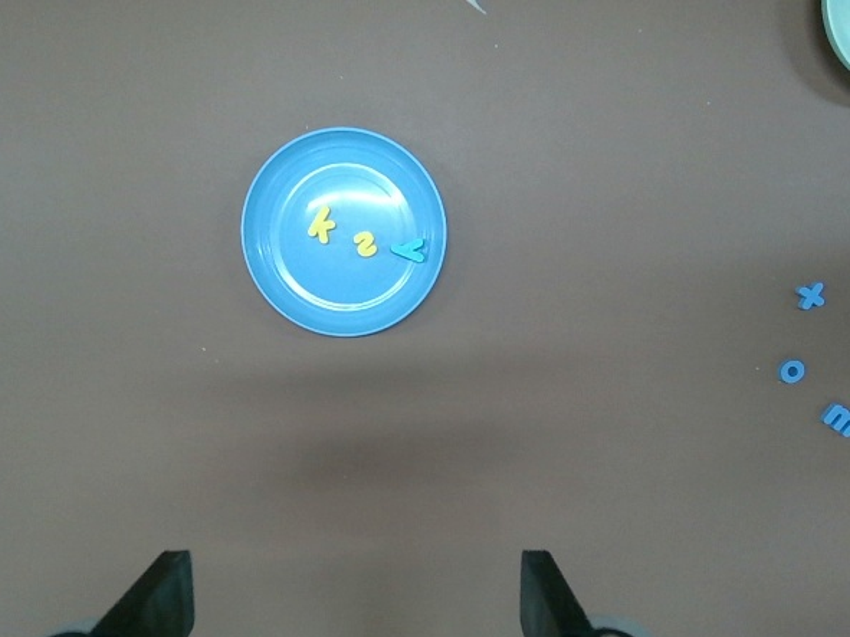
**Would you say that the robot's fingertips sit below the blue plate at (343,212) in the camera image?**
Yes.

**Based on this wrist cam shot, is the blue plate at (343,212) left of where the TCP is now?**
Yes.

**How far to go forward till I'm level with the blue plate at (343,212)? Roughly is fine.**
Along where the gripper points, the separation between its tips and the blue plate at (343,212) is 0.40 metres.

